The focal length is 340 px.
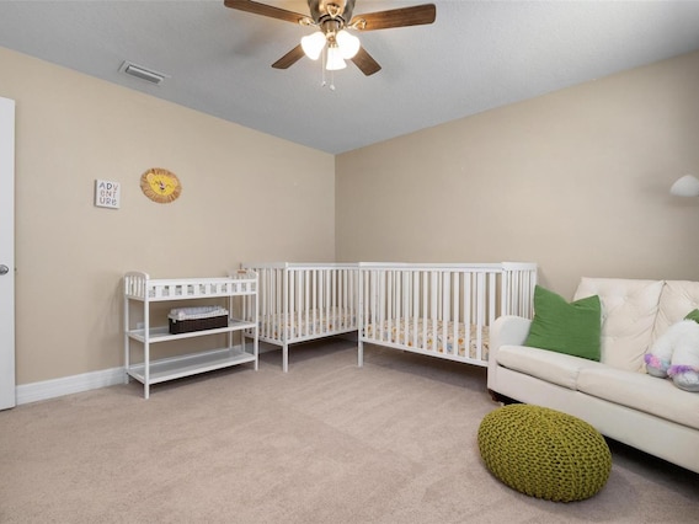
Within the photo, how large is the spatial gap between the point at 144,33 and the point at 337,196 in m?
2.70

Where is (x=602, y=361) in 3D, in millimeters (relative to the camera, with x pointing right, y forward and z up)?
(1566, 2107, -613)

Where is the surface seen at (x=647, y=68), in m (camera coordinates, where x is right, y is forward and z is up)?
(2.09, 2.38, 1.35)

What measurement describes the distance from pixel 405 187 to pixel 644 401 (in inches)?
109

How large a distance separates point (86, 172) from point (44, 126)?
376mm

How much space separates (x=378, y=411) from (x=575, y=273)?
1872mm

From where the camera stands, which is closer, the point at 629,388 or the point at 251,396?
the point at 629,388

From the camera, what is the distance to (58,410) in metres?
2.28

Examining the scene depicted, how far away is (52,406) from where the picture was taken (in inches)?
92.0

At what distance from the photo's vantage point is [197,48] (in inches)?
88.9

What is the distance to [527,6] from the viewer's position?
1844mm

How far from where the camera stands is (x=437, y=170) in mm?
3533

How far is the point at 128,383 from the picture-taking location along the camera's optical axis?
9.17ft

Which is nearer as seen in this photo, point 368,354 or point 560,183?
point 560,183

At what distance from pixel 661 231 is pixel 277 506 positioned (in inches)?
113

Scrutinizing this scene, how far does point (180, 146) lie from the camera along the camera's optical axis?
315cm

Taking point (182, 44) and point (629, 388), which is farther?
point (182, 44)

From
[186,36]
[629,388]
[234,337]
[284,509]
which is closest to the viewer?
[284,509]

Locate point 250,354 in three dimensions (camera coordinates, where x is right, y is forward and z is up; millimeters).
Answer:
(-925, 3230, -870)

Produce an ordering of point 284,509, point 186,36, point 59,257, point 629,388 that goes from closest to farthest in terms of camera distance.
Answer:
point 284,509 → point 629,388 → point 186,36 → point 59,257

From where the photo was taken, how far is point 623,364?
2028mm

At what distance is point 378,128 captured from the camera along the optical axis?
3600 millimetres

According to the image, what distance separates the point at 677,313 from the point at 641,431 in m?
0.81
